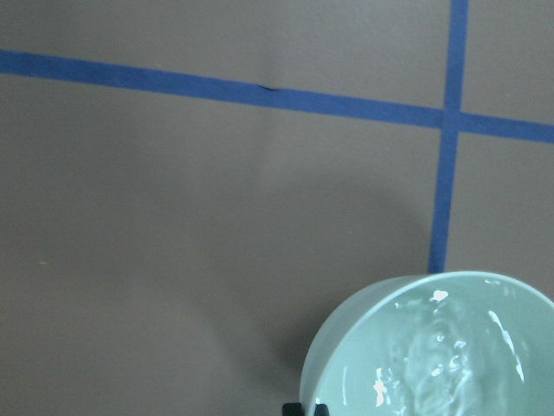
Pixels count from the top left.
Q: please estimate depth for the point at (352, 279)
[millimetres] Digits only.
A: 208
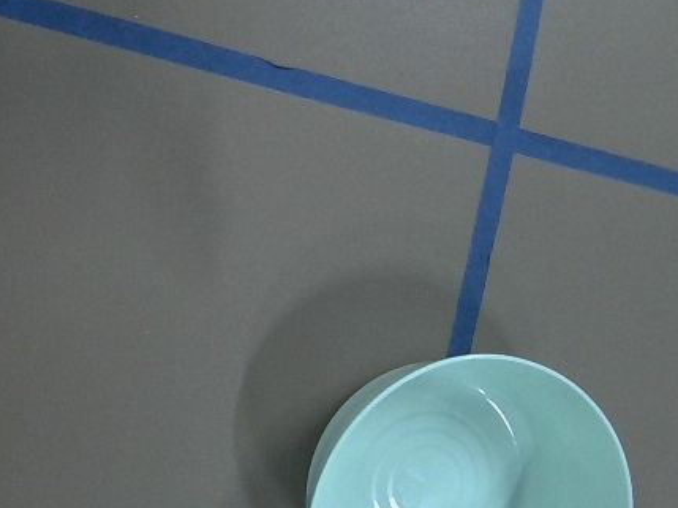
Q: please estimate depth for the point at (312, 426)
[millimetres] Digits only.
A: 278
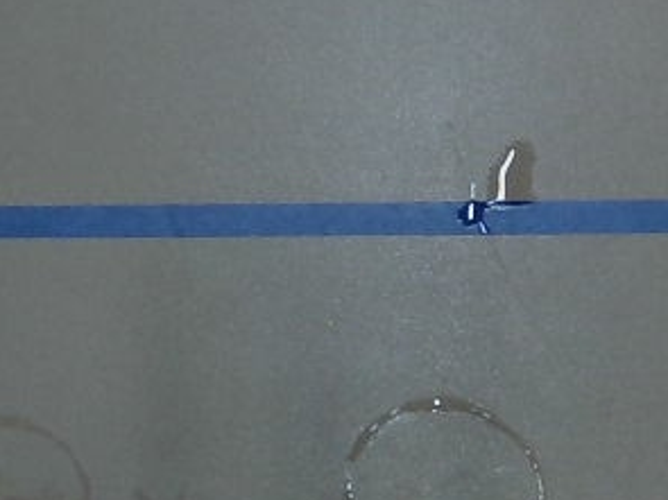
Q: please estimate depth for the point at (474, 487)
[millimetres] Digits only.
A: 255
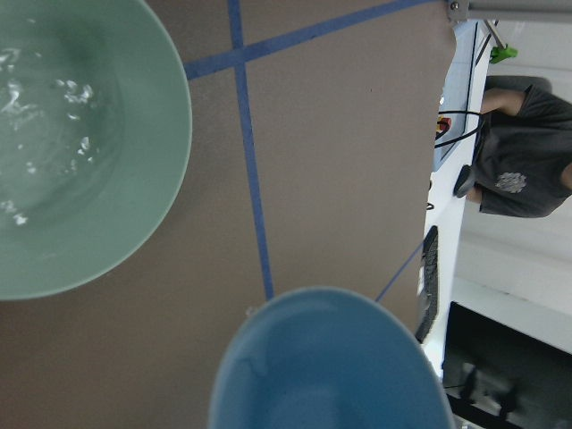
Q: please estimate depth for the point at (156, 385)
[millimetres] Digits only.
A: 284
